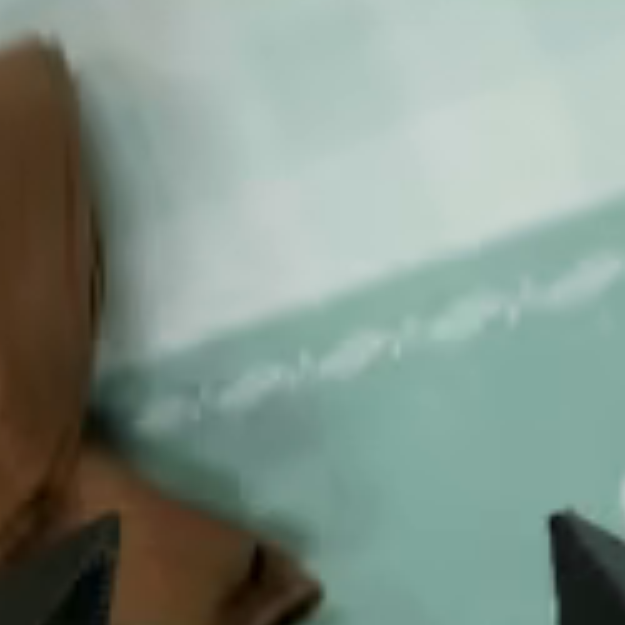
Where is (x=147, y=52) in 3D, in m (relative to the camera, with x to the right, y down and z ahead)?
(-0.052, -0.082, 0.361)

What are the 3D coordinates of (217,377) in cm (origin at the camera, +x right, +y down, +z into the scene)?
(-3.0, 2.1, 36.5)

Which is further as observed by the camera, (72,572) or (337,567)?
(337,567)

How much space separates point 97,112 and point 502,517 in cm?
18.0

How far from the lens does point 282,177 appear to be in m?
0.348

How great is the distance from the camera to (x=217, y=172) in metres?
0.357

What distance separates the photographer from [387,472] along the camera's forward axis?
1.138 feet

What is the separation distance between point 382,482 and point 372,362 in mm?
37

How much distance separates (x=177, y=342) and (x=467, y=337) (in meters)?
0.096

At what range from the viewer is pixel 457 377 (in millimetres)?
334

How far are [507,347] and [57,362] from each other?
0.457 ft

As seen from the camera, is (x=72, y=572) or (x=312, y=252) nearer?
(x=72, y=572)

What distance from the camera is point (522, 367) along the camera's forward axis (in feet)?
1.070

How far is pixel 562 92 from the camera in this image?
315 mm

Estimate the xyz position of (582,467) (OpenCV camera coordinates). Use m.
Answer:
(0.076, 0.044, 0.323)

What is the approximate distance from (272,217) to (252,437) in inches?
2.76

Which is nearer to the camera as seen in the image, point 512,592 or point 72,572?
point 72,572

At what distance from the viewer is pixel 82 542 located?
178 millimetres

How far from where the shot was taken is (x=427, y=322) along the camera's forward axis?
0.335 meters

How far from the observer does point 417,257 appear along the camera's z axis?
334mm

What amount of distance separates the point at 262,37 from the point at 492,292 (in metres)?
0.104
